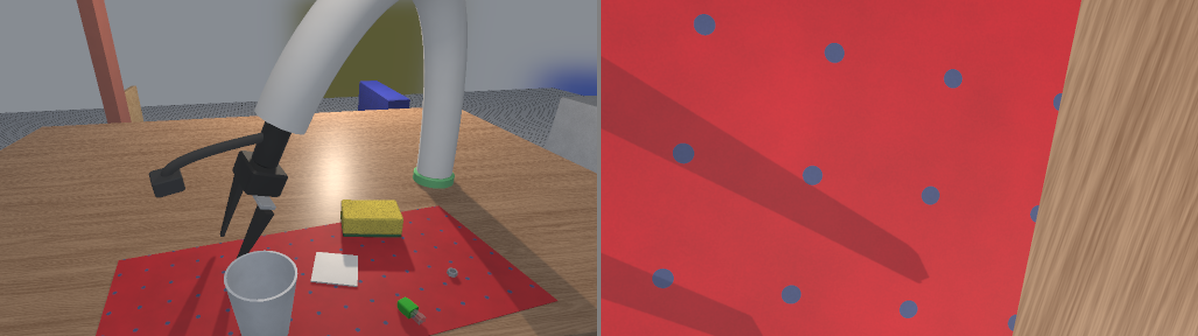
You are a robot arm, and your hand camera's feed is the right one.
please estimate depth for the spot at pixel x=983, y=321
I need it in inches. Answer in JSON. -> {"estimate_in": 6.5}
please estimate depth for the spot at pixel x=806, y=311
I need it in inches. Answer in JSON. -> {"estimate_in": 6.1}
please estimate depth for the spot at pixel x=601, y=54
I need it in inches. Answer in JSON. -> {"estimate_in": 5.5}
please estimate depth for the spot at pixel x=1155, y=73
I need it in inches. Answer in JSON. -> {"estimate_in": 6.7}
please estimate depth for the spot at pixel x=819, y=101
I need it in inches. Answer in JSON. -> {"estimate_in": 5.9}
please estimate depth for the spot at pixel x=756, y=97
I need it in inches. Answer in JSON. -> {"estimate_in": 5.8}
